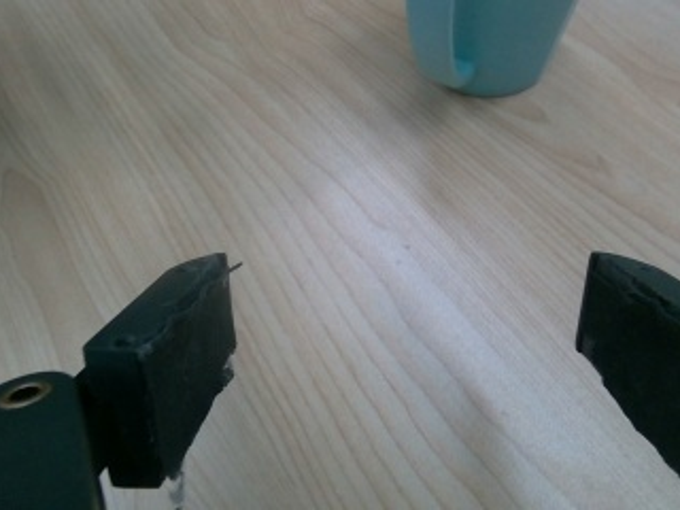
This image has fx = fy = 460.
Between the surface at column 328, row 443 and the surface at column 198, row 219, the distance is 0.11 metres.
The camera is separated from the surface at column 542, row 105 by 0.22 metres.
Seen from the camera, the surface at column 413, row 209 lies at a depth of 0.20 metres.
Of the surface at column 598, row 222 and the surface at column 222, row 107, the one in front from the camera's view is the surface at column 598, row 222.
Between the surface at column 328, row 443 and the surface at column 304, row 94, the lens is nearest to the surface at column 328, row 443.
